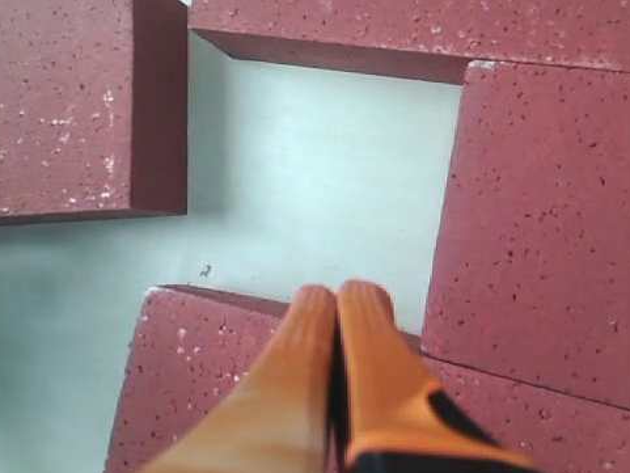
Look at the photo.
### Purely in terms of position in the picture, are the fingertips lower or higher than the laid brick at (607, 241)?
lower

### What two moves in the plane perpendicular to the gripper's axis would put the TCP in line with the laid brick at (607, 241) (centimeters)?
9.7 cm right and 3.8 cm down

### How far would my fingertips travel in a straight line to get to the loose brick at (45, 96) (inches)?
10.0 in

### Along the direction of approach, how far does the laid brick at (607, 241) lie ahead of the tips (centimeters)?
10.6 cm

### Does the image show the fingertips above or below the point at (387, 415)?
above

